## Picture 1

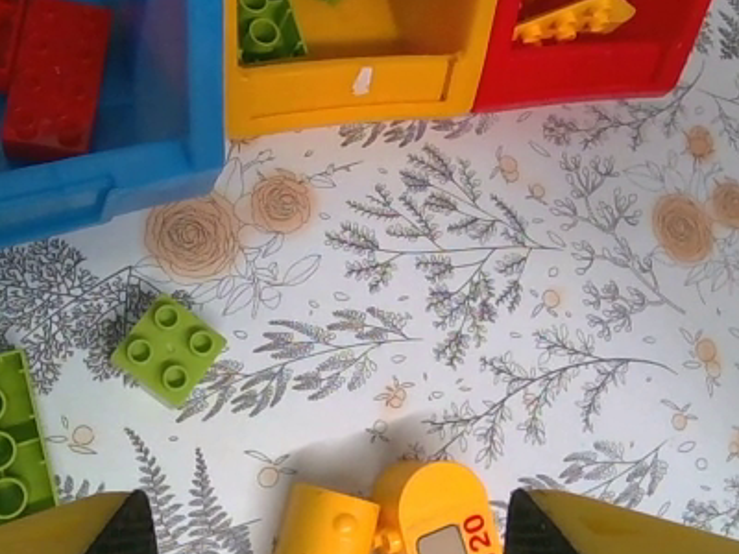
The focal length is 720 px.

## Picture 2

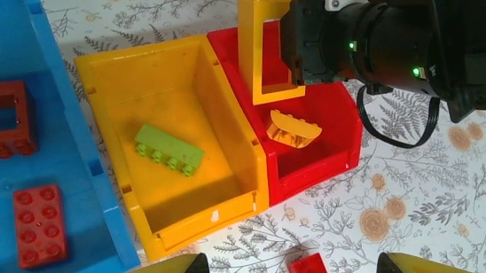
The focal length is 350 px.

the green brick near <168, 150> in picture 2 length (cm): 7
